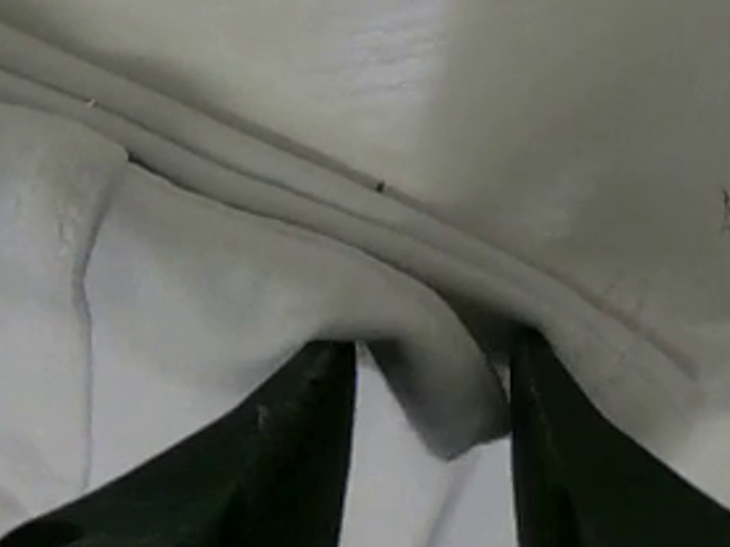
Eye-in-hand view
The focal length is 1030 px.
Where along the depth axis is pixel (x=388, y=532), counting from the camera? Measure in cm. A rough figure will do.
In this image, the depth of pixel (x=388, y=532) is roughly 20 cm.
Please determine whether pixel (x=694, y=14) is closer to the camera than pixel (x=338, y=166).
Yes
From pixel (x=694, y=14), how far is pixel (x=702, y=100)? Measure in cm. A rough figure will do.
From pixel (x=694, y=14) to pixel (x=702, y=100) it is 1 cm.
